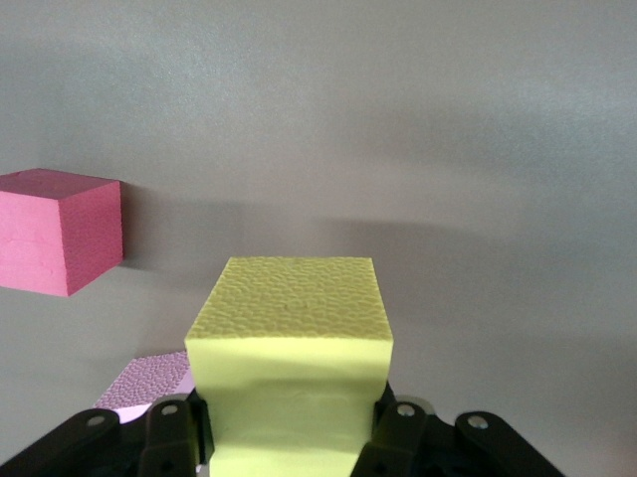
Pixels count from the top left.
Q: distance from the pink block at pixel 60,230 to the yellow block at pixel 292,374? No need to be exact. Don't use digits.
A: one hundred seventy-four millimetres
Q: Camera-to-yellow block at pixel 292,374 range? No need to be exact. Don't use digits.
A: one hundred fifteen millimetres
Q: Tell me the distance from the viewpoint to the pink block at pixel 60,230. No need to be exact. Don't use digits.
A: two hundred twelve millimetres
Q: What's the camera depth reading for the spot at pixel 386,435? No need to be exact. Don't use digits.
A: ninety-nine millimetres
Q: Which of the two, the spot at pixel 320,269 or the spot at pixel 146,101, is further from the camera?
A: the spot at pixel 146,101
